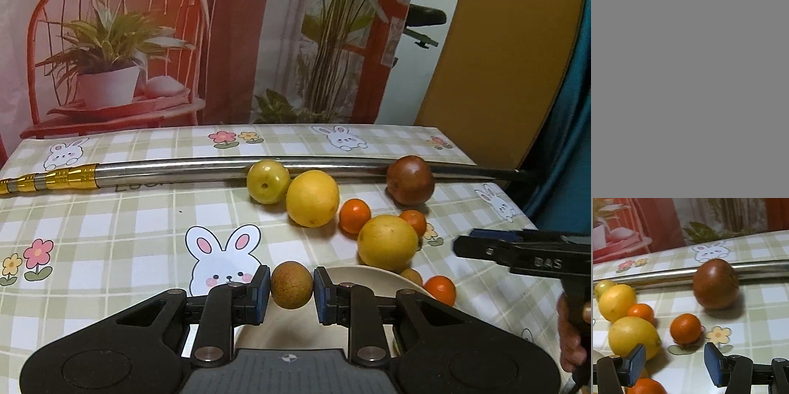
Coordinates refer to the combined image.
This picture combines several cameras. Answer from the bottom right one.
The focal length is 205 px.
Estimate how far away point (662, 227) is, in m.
0.642
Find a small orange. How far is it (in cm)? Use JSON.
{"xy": [686, 328], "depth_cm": 22.7}
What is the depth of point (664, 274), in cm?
32.8
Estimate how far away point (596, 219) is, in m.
0.628
